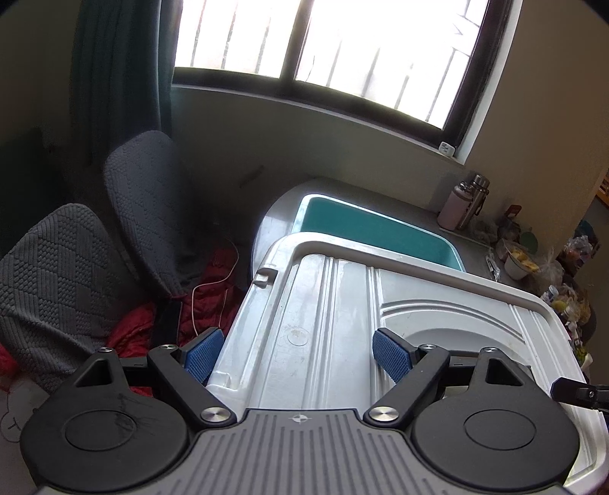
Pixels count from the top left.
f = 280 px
Q1. Could you tell me how far apart the pink bottle seen at (453, 209) and the grey rounded table seen at (276, 213) really are in inches? Roughly is fine. Answer in a sentence.
A1. Taking depth into account, the pink bottle seen at (453, 209) and the grey rounded table seen at (276, 213) are 26 in apart.

Q2. The pink bottle seen at (453, 209) — depth in inches? Roughly is fine. Answer in a sentence.
A2. The picture puts the pink bottle seen at (453, 209) at a depth of 38 in.

Q3. Verify: the red garment seen at (208, 305) has smaller depth from the camera than the white storage-bin lid seen at (331, 328).
A3. no

Q4. Is the distance from the camera to the teal storage bin seen at (375, 232) greater than the distance to the white bowl seen at (518, 265)?
A4. no

Q5. What's the z-distance of point (192, 238) from the camera in inches? Roughly is fine. Answer in a sentence.
A5. The z-distance from the camera to point (192, 238) is 40 in.

Q6. depth of the dark curtain seen at (118, 65)
Report lengths in inches. Roughly is fine. Answer in a sentence.
A6. In this image, the depth of the dark curtain seen at (118, 65) is roughly 24 in.

Q7. I'd like to know which is nearer the camera: point (531, 310) or point (97, 420). Answer in a sentence.
A7. From the camera's viewpoint, the closer of point (531, 310) and point (97, 420) is point (97, 420).

Q8. How far away from the viewer does the grey rounded table seen at (276, 213) sit in inches? Roughly is fine. Answer in a sentence.
A8. Along the camera's viewing axis, the grey rounded table seen at (276, 213) is 31 in out.

